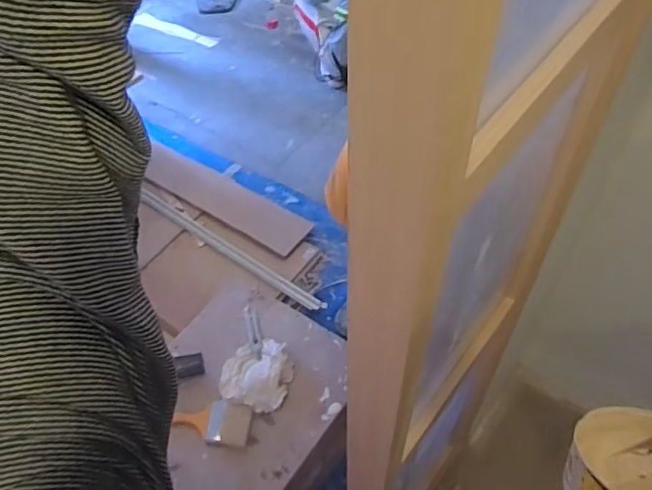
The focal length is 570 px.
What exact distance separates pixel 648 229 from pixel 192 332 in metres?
1.459

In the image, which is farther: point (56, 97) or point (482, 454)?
point (482, 454)

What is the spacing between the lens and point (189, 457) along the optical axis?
128.0cm

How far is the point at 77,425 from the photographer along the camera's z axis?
0.695 ft

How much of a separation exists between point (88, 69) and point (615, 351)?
7.046 feet

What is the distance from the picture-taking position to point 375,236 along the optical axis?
0.431 metres

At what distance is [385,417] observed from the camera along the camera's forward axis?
67.5 centimetres

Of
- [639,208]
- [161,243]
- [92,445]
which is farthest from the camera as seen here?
[161,243]

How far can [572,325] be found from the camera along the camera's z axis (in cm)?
207.2

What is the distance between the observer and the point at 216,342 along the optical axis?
1.494 m

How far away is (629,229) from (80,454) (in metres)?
2.016

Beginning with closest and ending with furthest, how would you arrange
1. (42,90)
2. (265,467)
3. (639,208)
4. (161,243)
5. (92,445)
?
(42,90) < (92,445) < (265,467) < (639,208) < (161,243)

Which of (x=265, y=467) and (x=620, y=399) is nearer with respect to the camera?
(x=265, y=467)

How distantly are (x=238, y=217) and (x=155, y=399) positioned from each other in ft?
7.572

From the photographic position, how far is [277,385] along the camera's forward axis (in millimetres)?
1386

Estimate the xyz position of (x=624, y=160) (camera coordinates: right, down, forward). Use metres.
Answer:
(0.959, -0.271, 1.900)

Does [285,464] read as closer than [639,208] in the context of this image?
Yes

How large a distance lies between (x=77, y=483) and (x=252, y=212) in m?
2.379

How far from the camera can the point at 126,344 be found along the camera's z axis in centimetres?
23.9

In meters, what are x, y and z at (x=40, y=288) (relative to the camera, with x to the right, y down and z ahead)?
(-0.106, 0.016, 0.205)

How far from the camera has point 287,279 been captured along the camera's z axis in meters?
2.335

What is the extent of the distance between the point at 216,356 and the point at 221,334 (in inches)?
2.76

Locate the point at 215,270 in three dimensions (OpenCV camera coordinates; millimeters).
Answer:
(-470, 109, 2393)
